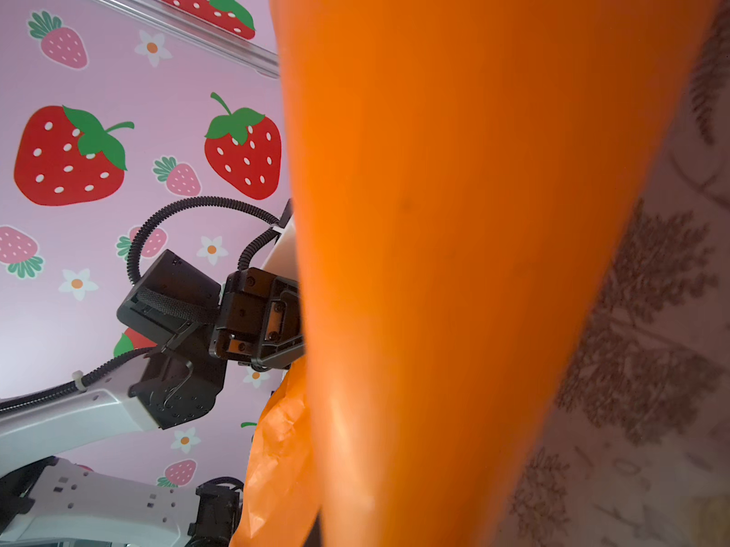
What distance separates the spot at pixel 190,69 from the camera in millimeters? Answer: 637 mm.
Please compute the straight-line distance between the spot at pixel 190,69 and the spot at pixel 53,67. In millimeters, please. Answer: 231 mm.
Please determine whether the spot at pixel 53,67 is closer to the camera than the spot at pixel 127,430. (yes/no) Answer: No.
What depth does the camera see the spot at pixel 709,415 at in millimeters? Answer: 101 mm.
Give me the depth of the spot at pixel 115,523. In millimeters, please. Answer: 380 mm.
